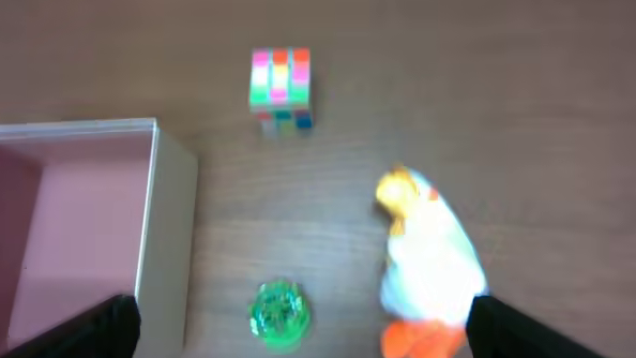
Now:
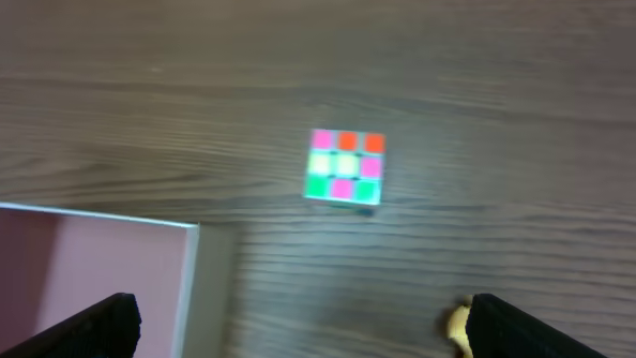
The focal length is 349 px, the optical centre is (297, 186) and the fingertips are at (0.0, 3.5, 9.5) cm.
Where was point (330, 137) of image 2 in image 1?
[266, 54]
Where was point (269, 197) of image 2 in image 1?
[226, 130]
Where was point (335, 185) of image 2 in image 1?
[273, 92]
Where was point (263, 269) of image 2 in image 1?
[225, 185]
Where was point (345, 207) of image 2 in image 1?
[285, 116]
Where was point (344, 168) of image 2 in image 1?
[279, 76]
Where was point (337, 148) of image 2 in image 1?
[272, 61]
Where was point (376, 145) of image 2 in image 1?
[302, 55]
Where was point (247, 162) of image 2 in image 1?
[206, 102]
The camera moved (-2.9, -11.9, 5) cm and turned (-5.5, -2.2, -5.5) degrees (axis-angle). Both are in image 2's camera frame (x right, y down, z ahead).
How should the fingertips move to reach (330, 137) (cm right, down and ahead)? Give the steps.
Match in image 1: (266, 54)
Lens distortion: small
Corrected for the turn = (266, 54) rotated by (5.5, 2.2, 5.5) degrees = (293, 13)
Disparity in y = 13 - 137 = -124 px
Pixels from centre = 13 - 186 = -173 px
Depth = (focal length * move down - pixels from centre * move ahead) / disparity = (349 * (-11.9) - (-173) * 5) / (-124) = (-4153.1 - (-865)) / (-124) = -3288.1 / (-124) = 26.5 cm
Right of the camera = (x - centre x) * depth / focal length = (330 - 297) * 26.5 / 349 = 2.5 cm
Down from the camera = (y - centre y) * depth / focal length = (137 - 186) * 26.5 / 349 = -3.7 cm
Offset = (right, down, depth) - fingertips = (2.5, -3.7, 26.5) - (0.0, 3.5, 9.5) = (2.5, -7.2, 17.0) cm
Would the fingertips close on that exact spot? no
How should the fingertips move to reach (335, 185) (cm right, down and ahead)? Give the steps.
Match in image 1: (273, 92)
Lens distortion: small
Corrected for the turn = (273, 92) rotated by (5.5, 2.2, 5.5) degrees = (297, 54)
Disparity in y = 54 - 185 = -131 px
Pixels from centre = 54 - 186 = -132 px
Depth = (focal length * move down - pixels from centre * move ahead) / disparity = (349 * (-11.9) - (-132) * 5) / (-131) = (-4153.1 - (-660)) / (-131) = -3493.1 / (-131) = 26.7 cm
Right of the camera = (x - centre x) * depth / focal length = (335 - 297) * 26.7 / 349 = 2.9 cm
Down from the camera = (y - centre y) * depth / focal length = (185 - 186) * 26.7 / 349 = -0.1 cm
Offset = (right, down, depth) - fingertips = (2.9, -0.1, 26.7) - (0.0, 3.5, 9.5) = (2.9, -3.6, 17.2) cm
Would the fingertips close on that exact spot? no
